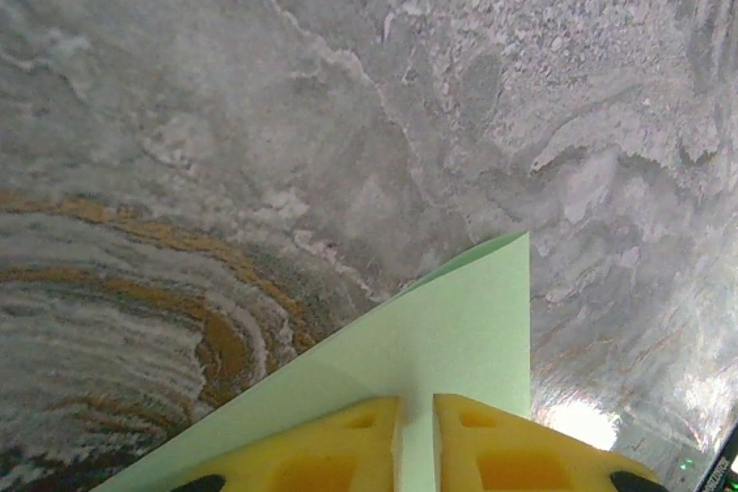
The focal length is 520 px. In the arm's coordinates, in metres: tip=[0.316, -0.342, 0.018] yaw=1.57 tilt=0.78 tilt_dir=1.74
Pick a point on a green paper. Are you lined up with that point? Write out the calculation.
Green paper: at (450, 334)
Spot straight below the gripper: (401, 414)
Gap right in the image ~ 0.012 m
Gap up in the image ~ 0.012 m
Image right, in the arm's axes = (cos(yaw), sin(yaw)) = (cos(1.57), sin(1.57)) = (0.001, 1.000)
Image up, in the arm's axes = (-sin(yaw), cos(yaw)) = (-1.000, 0.001)
Move = gap right * image right + gap up * image up = 0.012 * (0.001, 1.000) + 0.012 * (-1.000, 0.001) = (-0.012, 0.012) m
Target = tip + move = (0.316, -0.342) + (-0.012, 0.012) = (0.304, -0.330) m
Length of the move = sqrt((-0.012)**2 + 0.012**2) = 0.017 m
Lined up (within 0.02 m)? 0.017 < 0.02, so yes
